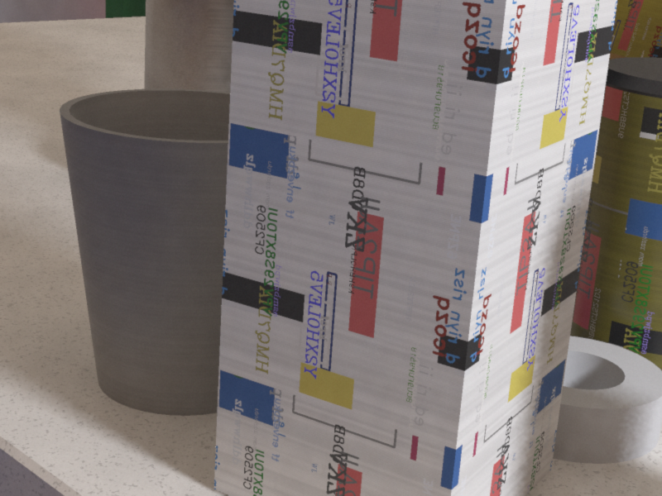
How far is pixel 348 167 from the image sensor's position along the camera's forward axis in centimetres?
28.5

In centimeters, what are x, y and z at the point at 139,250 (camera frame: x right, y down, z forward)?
(-5.8, 0.1, 35.5)

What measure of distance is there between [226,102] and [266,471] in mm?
146

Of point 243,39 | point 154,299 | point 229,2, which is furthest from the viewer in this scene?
point 229,2

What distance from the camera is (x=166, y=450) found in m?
0.356

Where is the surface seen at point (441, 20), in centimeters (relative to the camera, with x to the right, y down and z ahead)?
(2.5, -5.1, 26.3)

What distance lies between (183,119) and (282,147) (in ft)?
0.421

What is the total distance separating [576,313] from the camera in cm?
43.9

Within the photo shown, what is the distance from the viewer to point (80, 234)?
0.372 metres

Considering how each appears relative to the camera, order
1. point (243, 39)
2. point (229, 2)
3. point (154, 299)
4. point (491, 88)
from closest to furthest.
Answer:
point (491, 88) < point (243, 39) < point (154, 299) < point (229, 2)

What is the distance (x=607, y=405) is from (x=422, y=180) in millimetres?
127

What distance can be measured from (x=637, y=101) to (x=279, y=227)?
163mm

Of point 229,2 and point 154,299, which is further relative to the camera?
point 229,2

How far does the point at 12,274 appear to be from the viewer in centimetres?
49.3

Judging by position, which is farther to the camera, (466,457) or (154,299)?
(154,299)

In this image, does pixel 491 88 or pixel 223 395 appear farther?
pixel 223 395

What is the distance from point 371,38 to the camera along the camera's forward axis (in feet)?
0.897

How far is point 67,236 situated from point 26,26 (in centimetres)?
68.4

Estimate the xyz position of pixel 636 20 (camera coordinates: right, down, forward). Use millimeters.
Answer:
(287, -214, 1098)

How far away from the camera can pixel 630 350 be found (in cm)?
42.3

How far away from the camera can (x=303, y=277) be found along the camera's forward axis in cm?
30.0

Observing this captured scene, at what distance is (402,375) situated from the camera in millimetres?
291

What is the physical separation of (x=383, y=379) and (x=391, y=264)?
30 millimetres
